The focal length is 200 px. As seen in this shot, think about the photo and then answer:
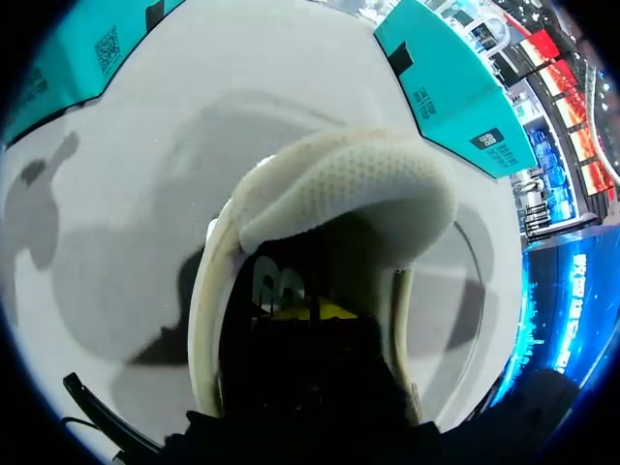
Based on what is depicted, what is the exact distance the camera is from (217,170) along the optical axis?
0.134 m

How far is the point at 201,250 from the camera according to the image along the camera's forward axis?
121 mm

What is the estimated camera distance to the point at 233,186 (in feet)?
0.449

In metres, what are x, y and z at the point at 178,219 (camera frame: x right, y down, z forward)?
(-0.092, -0.003, 0.118)

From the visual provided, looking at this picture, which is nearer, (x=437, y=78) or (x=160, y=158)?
(x=160, y=158)

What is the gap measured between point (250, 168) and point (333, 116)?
101mm

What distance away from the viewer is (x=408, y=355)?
6.59 inches

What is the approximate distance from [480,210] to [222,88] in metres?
0.420

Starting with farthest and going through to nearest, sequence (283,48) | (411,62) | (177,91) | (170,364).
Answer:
(411,62)
(283,48)
(177,91)
(170,364)

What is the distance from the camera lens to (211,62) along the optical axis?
0.472 feet

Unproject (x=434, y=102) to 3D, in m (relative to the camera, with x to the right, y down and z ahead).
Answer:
(0.161, -0.162, 0.206)

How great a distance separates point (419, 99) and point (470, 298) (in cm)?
30.3

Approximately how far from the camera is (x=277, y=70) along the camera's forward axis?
0.171 meters

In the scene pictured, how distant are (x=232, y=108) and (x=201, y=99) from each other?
0.110 feet

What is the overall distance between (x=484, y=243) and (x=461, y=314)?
0.479ft

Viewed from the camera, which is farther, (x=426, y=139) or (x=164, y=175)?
(x=426, y=139)

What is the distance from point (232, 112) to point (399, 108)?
218 mm

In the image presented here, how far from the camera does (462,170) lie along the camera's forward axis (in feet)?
0.914

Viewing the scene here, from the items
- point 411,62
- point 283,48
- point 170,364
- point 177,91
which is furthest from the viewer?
point 411,62

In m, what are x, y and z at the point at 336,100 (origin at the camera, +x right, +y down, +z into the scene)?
(0.024, -0.131, 0.191)

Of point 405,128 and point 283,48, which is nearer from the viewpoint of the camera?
point 283,48

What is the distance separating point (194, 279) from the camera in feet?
0.380

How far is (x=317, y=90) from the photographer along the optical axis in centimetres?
18.4
